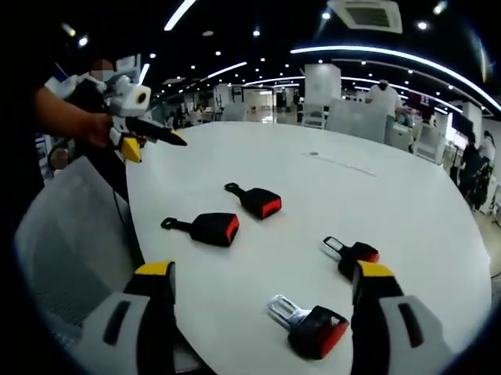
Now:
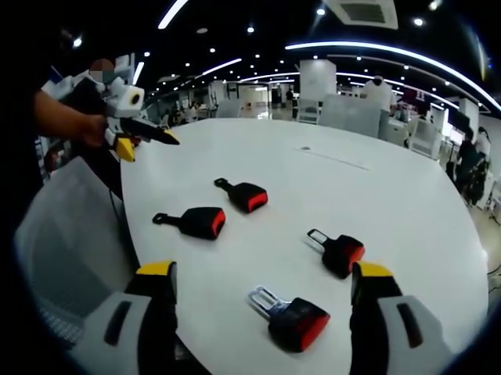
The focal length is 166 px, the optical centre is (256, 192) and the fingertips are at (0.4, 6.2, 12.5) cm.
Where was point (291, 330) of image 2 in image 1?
[311, 339]
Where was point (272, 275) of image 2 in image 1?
[290, 283]
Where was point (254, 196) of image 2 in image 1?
[268, 202]
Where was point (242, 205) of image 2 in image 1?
[255, 211]
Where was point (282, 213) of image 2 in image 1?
[295, 220]
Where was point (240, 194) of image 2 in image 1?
[253, 200]
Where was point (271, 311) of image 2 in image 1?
[290, 320]
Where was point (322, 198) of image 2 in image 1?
[334, 204]
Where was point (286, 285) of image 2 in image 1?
[304, 293]
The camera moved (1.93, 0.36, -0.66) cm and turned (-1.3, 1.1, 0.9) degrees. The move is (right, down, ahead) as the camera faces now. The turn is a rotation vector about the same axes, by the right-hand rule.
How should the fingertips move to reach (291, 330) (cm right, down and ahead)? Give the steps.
In image 1: (311, 339)
Lens distortion: too large to triangulate
Depth ~ 10.8 cm
Right of the camera ~ 3.1 cm
Down from the camera ~ 12.5 cm
Offset = (right, down, depth) - fingertips = (3.1, 12.5, 10.8) - (0.4, 6.2, 12.5) = (2.7, 6.3, -1.7) cm
Is that point where the fingertips would close? no
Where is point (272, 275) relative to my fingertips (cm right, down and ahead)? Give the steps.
In image 1: (290, 283)
Lens distortion: too large to triangulate
Depth ~ 19.2 cm
Right of the camera ~ 2.1 cm
Down from the camera ~ 10.6 cm
Offset = (right, down, depth) - fingertips = (2.1, 10.6, 19.2) - (0.4, 6.2, 12.5) = (1.7, 4.4, 6.7) cm
Is that point where the fingertips would close? no
